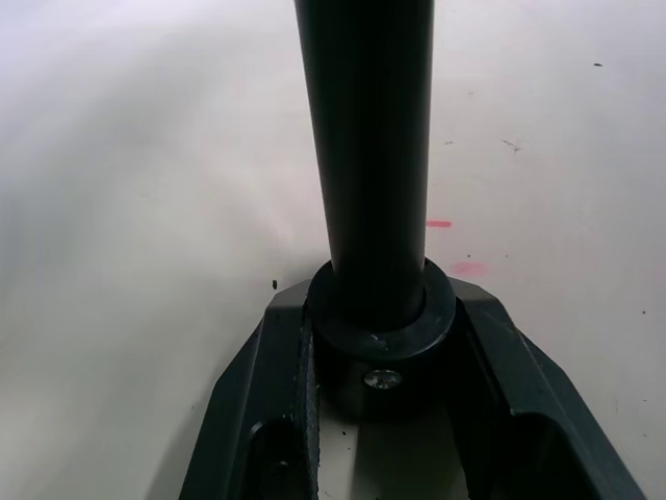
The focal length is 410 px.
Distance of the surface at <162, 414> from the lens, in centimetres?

9.3

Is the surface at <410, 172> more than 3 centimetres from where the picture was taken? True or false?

true

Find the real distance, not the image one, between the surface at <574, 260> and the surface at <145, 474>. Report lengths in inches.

4.6

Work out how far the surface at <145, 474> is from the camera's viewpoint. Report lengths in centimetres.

8.5

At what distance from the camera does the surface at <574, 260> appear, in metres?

0.111

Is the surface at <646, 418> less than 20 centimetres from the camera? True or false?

true

